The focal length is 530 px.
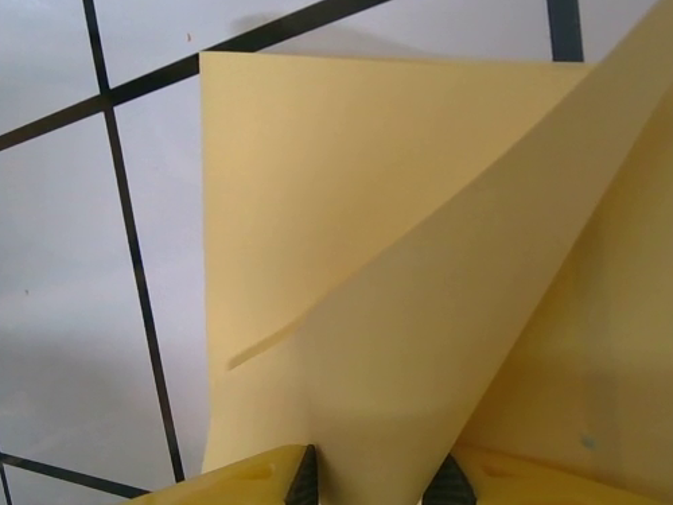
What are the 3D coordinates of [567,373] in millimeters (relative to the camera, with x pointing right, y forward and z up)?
(34, 75, -18)

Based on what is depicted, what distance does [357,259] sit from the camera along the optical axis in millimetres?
93

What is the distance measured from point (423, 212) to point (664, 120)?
0.04 metres

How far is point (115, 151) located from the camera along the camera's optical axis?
0.13m

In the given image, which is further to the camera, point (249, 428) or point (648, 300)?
point (249, 428)

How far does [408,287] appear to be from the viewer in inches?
3.04

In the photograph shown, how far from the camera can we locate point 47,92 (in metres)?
0.14

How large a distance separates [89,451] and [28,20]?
0.12m

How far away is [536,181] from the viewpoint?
69 mm

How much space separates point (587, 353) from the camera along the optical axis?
73 mm

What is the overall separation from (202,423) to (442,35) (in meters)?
0.10

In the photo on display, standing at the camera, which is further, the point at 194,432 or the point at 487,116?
the point at 194,432

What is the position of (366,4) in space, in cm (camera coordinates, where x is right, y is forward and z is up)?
(0.5, 8.5, 3.9)

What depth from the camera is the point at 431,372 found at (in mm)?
77

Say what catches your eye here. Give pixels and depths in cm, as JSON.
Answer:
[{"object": "paper", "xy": [382, 282], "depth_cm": 8.0}]

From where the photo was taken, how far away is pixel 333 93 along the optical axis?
3.58 inches

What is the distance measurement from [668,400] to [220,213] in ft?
0.28

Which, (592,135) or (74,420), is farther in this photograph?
(74,420)
